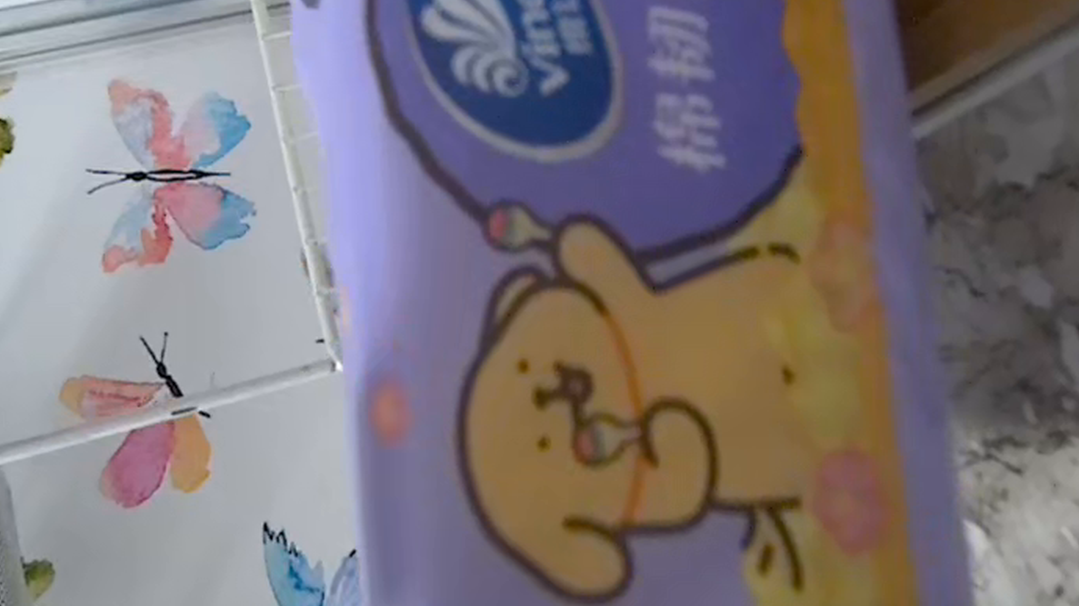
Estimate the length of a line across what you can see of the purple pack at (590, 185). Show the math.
Physical span ≈ 5.1 cm
Opposite edges: (331, 214), (910, 151)
Span in pixels = √((910 − 331)² + (214 − 151)²) = 582 px
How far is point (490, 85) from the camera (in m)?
0.089
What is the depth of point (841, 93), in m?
0.093
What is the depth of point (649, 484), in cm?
8.5
